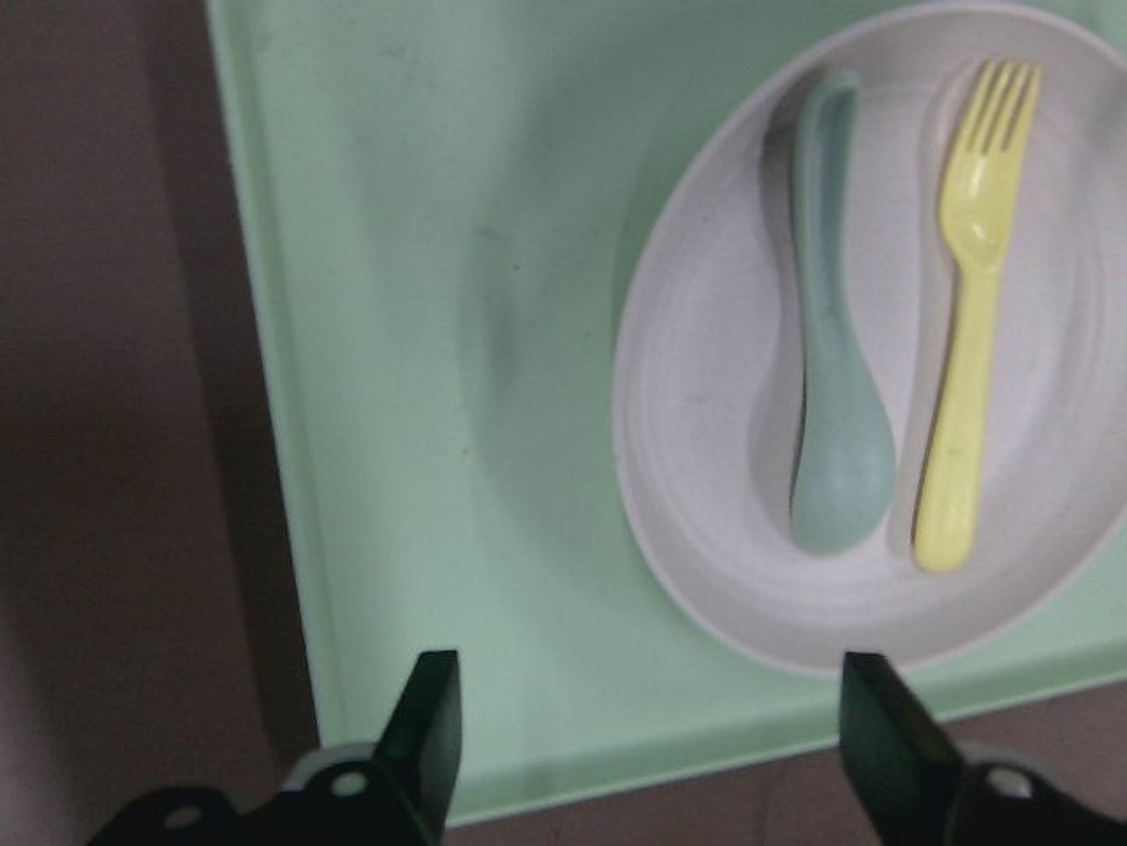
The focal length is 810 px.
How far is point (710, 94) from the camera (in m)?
0.250
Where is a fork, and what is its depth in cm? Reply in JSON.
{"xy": [971, 316], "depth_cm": 28.2}
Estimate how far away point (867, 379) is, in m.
0.284
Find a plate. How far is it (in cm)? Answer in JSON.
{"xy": [705, 406], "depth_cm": 27.4}
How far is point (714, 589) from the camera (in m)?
0.284
